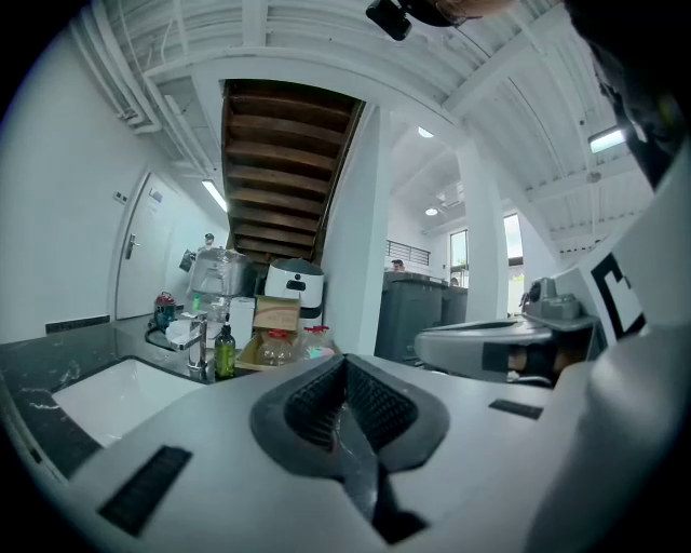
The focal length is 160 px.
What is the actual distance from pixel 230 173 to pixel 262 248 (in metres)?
1.15

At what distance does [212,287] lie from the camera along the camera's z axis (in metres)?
1.20

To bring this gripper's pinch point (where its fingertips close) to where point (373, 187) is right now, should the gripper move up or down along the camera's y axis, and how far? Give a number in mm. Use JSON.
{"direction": "up", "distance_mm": 579}

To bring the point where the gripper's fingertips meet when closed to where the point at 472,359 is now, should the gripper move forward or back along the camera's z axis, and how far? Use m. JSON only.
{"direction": "back", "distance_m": 0.025}

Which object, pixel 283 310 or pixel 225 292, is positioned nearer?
pixel 283 310

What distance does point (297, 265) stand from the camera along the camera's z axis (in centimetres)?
139.0

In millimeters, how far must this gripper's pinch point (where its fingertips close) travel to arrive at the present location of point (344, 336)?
912

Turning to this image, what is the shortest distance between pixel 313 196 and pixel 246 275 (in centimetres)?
120.5

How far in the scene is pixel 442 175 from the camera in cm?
472.2

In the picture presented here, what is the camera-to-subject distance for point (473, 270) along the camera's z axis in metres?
1.03

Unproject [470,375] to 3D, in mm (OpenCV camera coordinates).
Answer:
(83, 67, 83)

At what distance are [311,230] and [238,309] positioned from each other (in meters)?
1.46

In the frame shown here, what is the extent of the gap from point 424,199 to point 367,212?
6952mm

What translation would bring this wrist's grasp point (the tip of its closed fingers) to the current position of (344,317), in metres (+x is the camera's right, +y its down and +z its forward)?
(-0.011, 0.211, 0.913)

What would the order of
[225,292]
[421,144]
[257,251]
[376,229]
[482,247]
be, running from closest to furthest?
[376,229] → [482,247] → [225,292] → [257,251] → [421,144]

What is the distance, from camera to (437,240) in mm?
7199

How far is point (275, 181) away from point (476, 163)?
6.422 ft

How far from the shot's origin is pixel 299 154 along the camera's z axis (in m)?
1.42

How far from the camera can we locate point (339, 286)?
50.11 inches

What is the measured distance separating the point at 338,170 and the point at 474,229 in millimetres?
1395

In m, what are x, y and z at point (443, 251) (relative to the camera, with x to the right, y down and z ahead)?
(4.654, -1.181, 7.023)

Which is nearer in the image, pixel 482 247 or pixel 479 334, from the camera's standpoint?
pixel 479 334

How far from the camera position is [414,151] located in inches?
161.47

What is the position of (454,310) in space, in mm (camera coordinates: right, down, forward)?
(970, 310, 1281)

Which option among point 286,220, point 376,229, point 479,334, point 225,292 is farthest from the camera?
point 286,220

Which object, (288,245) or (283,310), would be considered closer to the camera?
(283,310)

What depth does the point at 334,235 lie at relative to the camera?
74.14 inches
